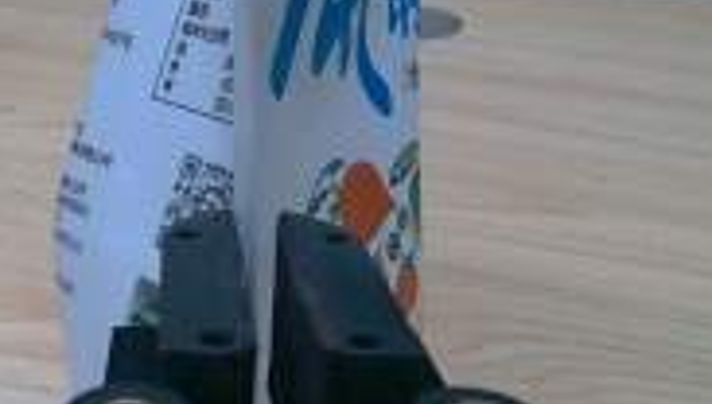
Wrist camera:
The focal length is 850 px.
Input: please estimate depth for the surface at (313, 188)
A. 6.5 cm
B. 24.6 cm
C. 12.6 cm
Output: C
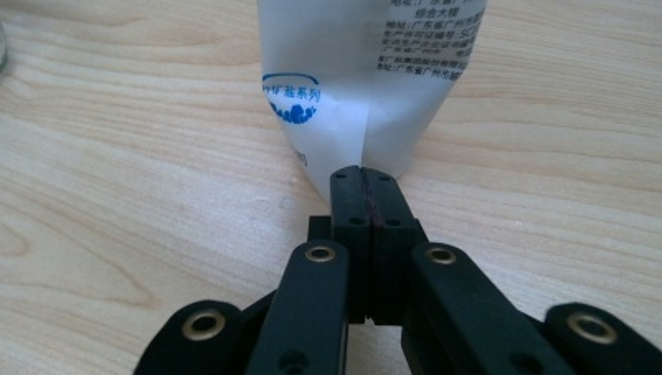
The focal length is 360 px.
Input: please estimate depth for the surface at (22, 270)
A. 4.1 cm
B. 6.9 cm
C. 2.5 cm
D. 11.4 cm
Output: D
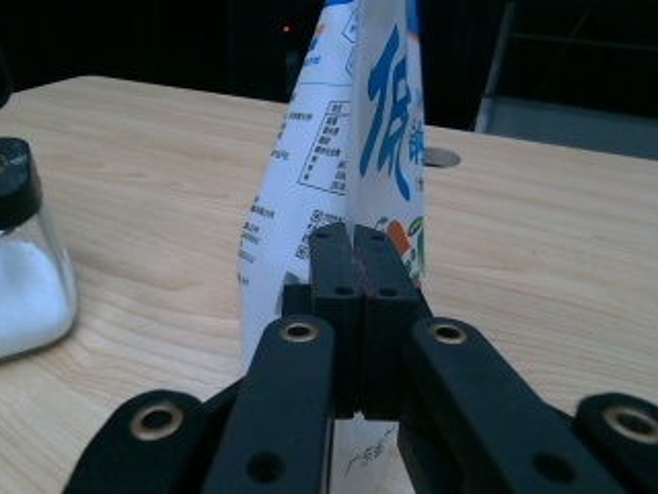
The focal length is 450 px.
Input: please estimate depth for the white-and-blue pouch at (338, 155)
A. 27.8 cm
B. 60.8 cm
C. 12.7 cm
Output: C
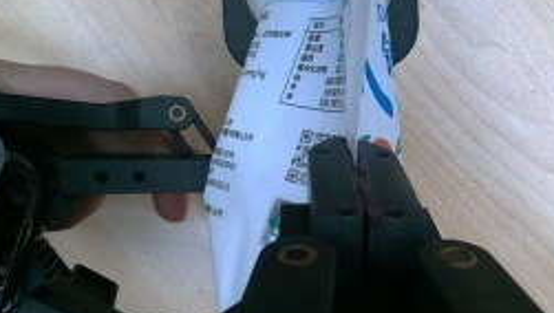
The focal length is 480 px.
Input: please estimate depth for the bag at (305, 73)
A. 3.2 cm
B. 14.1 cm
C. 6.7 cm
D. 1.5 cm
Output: B
